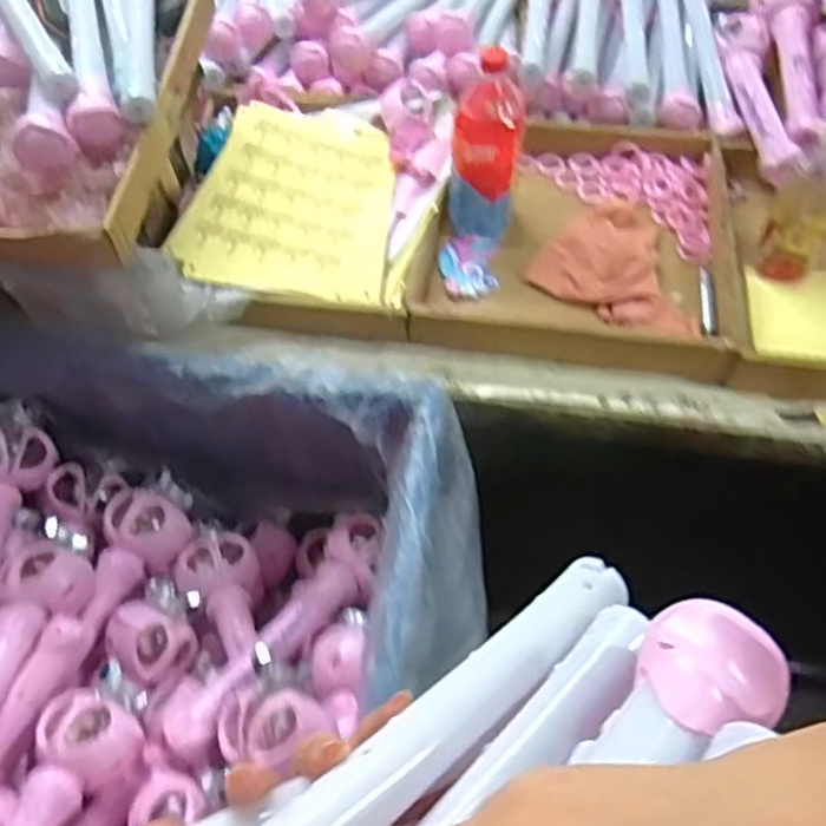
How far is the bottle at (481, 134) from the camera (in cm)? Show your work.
Opposite edges: (502, 48), (469, 237)
True size ≈ 22.0 cm
Size in the image = √((502 − 469)² + (237 − 48)²) = 192 px
Focal length ≈ 790 px
Distance from the camera = focal length × true size / size in the image = 790 × 22.0 / 192 = 90.5 cm
